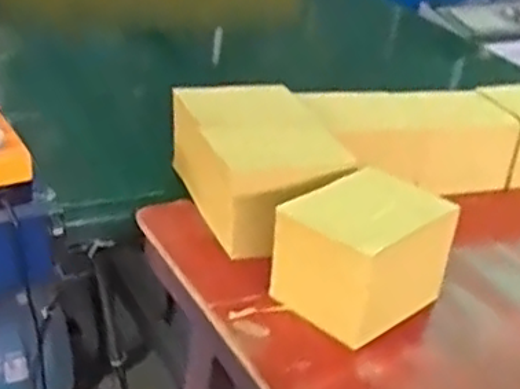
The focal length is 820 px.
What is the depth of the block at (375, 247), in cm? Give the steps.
Edge pixels: (271, 254), (449, 254)
Real span: about 20.3 cm
Span in the image = 449 - 271 = 178 px
Distance from the camera = focal length * real span / span in the image = 820 * 20.3 / 178 = 93.5 cm
